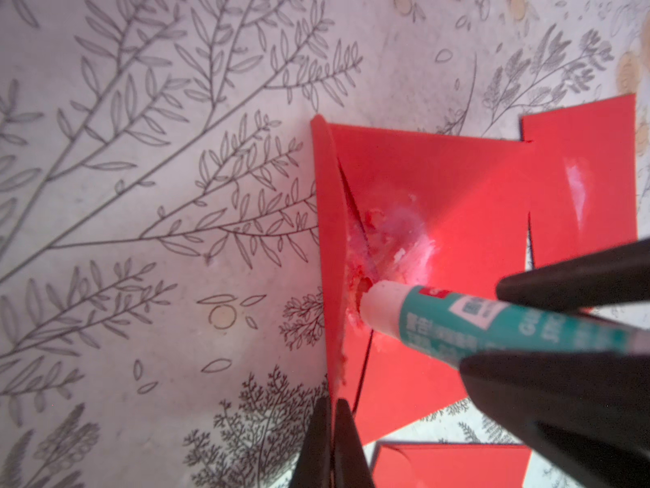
Prompt: Which one's further back, the red envelope at (444, 190) or pixel (76, 240)?
Response: red envelope at (444, 190)

Prompt: what's the real distance pixel (219, 277) to the red envelope at (444, 190)
I need it in inches.
Response: 3.3

Prompt: Estimate how far from the lens pixel (219, 277) is. I need it in inches.
Response: 3.1

